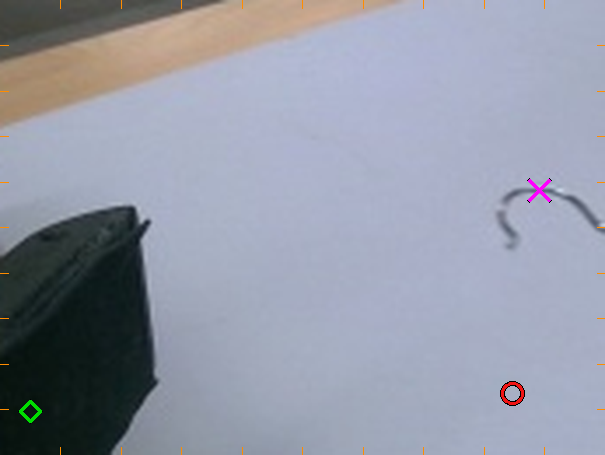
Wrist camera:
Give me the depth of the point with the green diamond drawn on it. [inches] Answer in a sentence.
The distance from the camera to the point with the green diamond drawn on it is 2.9 inches.
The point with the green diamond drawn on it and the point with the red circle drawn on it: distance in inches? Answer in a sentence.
The Euclidean distance from the point with the green diamond drawn on it to the point with the red circle drawn on it measures 9.9 inches.
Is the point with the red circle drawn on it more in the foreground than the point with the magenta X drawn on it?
yes
